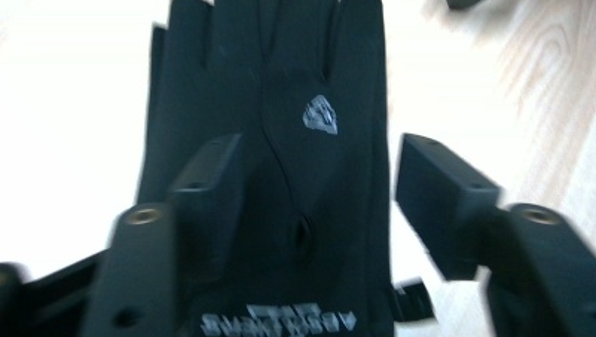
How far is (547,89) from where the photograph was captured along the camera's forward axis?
180 millimetres

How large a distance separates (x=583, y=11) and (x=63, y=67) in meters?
0.306

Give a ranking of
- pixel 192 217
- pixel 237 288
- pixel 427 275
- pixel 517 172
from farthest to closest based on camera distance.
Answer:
1. pixel 517 172
2. pixel 427 275
3. pixel 237 288
4. pixel 192 217

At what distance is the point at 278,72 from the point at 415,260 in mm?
110

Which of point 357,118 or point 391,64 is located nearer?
point 357,118

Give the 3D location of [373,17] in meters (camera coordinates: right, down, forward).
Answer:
(0.042, -0.084, 0.177)

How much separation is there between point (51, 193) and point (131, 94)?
0.056 meters

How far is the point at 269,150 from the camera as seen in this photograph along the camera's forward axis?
0.144 meters

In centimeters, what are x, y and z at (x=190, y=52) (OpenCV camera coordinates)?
(-5.4, -5.9, 16.2)

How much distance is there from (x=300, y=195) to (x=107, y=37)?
13.0 centimetres

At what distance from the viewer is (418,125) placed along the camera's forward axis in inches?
6.45

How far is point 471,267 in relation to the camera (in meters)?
0.080

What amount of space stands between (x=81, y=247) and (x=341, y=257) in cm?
10.6

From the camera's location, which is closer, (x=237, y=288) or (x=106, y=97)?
(x=237, y=288)

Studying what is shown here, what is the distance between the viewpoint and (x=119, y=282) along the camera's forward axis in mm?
55

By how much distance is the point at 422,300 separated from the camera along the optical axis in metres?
0.137

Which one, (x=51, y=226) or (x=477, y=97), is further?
(x=477, y=97)

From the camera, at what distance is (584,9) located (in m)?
0.204

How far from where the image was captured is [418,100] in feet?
0.554

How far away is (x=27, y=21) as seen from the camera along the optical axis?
164mm

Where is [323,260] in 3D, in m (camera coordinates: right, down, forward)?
(0.010, 0.035, 0.124)

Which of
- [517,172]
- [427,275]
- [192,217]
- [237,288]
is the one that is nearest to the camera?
[192,217]

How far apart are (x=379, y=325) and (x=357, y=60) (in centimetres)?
12.4
